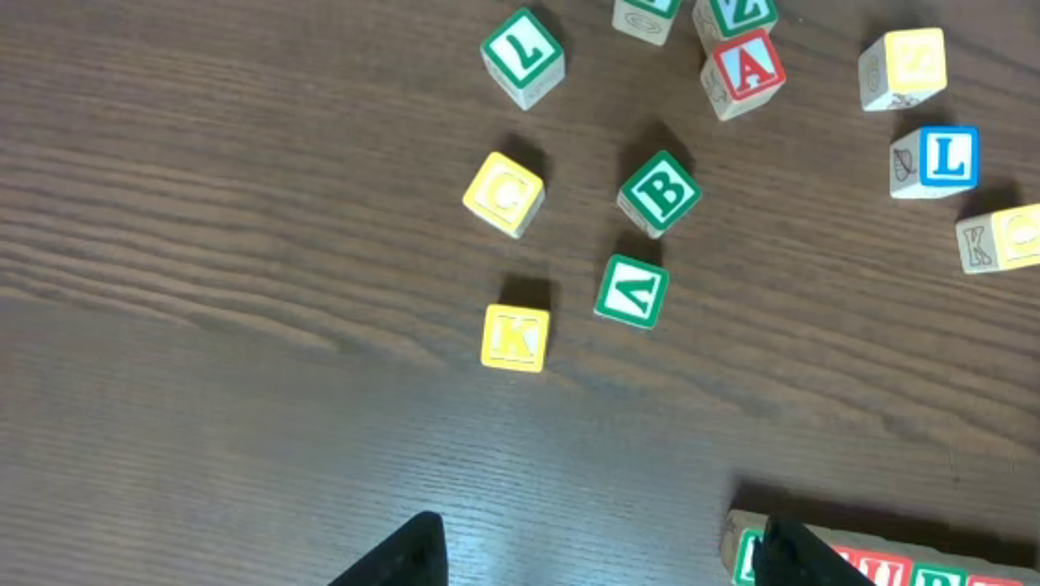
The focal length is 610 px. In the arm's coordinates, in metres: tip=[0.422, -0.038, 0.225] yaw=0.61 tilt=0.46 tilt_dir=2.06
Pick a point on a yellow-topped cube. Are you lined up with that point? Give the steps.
Yellow-topped cube: pixel (505, 195)
Where the gripper would land: (569, 395)
Gap right in the picture ≈ -0.033 m
Gap up in the picture ≈ 0.101 m
Picture right, in the arm's axes = (cos(yaw), sin(yaw)) = (cos(0.61), sin(0.61)) = (0.820, 0.573)
Picture up, in the arm's axes = (-sin(yaw), cos(yaw)) = (-0.573, 0.820)
Move = gap right * picture right + gap up * picture up = -0.033 * (0.820, 0.573) + 0.101 * (-0.573, 0.820) = (-0.085, 0.064) m
Target = tip + move = (0.422, -0.038) + (-0.085, 0.064) = (0.337, 0.026) m
Length of the move = sqrt((-0.085)^2 + 0.064^2) = 0.106 m
Lined up (within 0.02 m)? 0.106 >= 0.02, so no
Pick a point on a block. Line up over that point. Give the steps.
Block: pixel (521, 49)
Where the gripper would land: (569, 395)
Gap right in the picture ≈ -0.025 m
Gap up in the picture ≈ 0.171 m
Picture right, in the arm's axes = (cos(yaw), sin(yaw)) = (cos(0.61), sin(0.61)) = (0.820, 0.573)
Picture up, in the arm's axes = (-sin(yaw), cos(yaw)) = (-0.573, 0.820)
Move = gap right * picture right + gap up * picture up = -0.025 * (0.820, 0.573) + 0.171 * (-0.573, 0.820) = (-0.118, 0.126) m
Target = tip + move = (0.422, -0.038) + (-0.118, 0.126) = (0.304, 0.088) m
Length of the move = sqrt((-0.118)^2 + 0.126^2) = 0.173 m
Lined up to begin with (within 0.02 m)? 0.173 >= 0.02, so no
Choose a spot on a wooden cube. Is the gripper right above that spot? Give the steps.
Wooden cube: pixel (903, 62)
Where the gripper would land: (569, 395)
Gap right in the picture ≈ 0.163 m
Gap up in the picture ≈ 0.170 m
Picture right, in the arm's axes = (cos(yaw), sin(yaw)) = (cos(0.61), sin(0.61)) = (0.820, 0.573)
Picture up, in the arm's axes = (-sin(yaw), cos(yaw)) = (-0.573, 0.820)
Move = gap right * picture right + gap up * picture up = 0.163 * (0.820, 0.573) + 0.170 * (-0.573, 0.820) = (0.036, 0.233) m
Target = tip + move = (0.422, -0.038) + (0.036, 0.233) = (0.458, 0.195) m
Length of the move = sqrt(0.036^2 + 0.233^2) = 0.236 m
Lined up (within 0.02 m)? 0.236 >= 0.02, so no
